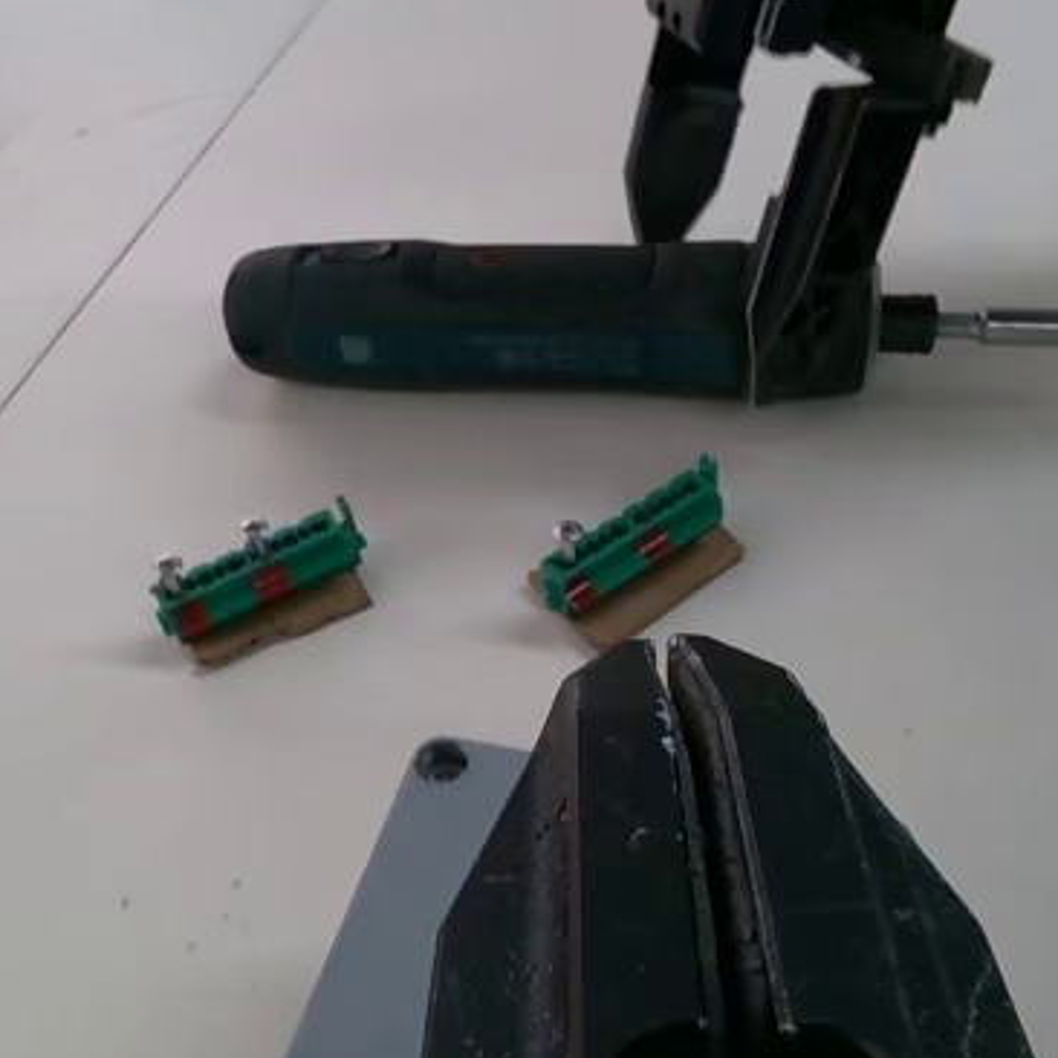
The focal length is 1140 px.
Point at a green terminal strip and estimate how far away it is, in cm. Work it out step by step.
Location: (683, 510)
Edges: (543, 599), (719, 487)
Span in the image = sqrt((719 - 543)**2 + (599 - 487)**2) = 209 px
Physical span ~ 4.7 cm
Depth = focal length * physical span / span in the image = 1140 * 4.7 / 209 = 25.6 cm
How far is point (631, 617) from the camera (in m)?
0.26
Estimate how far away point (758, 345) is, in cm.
28.7
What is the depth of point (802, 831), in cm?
6.7
